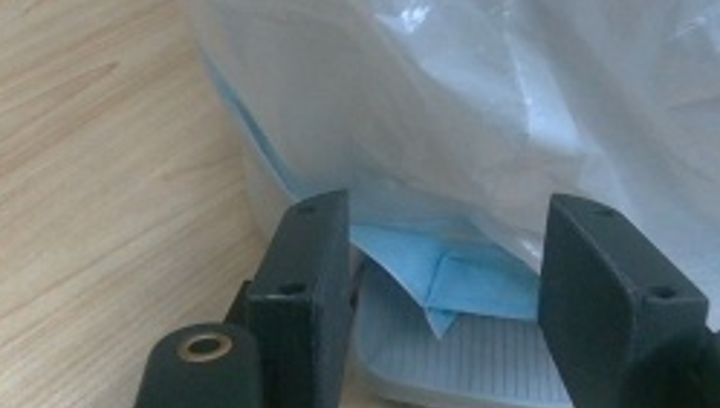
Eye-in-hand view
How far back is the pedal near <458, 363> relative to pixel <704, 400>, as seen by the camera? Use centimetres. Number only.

10.1

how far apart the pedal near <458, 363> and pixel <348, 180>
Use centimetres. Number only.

6.8

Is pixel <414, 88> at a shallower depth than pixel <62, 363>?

yep

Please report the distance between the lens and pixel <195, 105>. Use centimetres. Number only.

25.1

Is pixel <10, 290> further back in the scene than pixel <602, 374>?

yep

